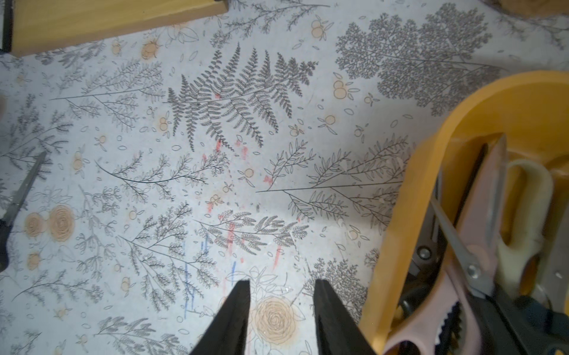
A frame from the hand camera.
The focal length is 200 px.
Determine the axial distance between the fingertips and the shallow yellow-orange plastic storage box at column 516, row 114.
0.061 m
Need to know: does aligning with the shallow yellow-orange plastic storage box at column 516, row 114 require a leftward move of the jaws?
Nope
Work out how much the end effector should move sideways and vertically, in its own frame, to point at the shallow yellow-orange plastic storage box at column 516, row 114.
Right 0.140 m, up 0.066 m
